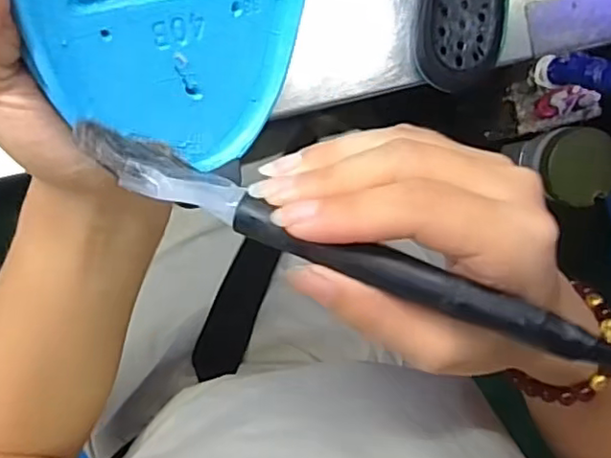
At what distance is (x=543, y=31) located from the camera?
20.78 inches

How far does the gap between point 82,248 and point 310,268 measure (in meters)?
0.105

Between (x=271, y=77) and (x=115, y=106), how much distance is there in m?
0.057

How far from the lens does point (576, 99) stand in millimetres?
597

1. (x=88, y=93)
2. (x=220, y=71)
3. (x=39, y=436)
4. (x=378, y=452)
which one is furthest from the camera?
(x=39, y=436)

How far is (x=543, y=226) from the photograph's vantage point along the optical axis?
0.574 feet

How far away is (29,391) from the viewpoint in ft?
0.923

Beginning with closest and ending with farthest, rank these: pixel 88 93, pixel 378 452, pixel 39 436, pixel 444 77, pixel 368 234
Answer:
pixel 368 234 → pixel 88 93 → pixel 378 452 → pixel 39 436 → pixel 444 77

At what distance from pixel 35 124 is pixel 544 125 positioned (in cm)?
53.1

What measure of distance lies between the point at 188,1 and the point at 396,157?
0.085 m

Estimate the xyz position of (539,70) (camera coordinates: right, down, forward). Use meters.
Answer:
(0.205, -0.138, 0.529)

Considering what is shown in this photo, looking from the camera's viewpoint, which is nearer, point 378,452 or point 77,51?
point 77,51

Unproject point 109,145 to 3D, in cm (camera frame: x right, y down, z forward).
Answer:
(-5.8, -2.5, 19.0)

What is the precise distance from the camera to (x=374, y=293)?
0.616 ft

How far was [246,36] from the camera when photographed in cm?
21.9

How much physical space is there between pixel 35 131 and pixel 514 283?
0.502 feet

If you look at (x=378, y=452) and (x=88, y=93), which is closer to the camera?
(x=88, y=93)

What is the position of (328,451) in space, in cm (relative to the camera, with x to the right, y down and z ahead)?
(1.0, 9.0, 24.8)

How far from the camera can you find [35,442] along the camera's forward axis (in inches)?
11.82

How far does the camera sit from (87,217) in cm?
23.4

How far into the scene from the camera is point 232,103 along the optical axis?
0.227 meters

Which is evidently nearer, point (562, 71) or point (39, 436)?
point (39, 436)
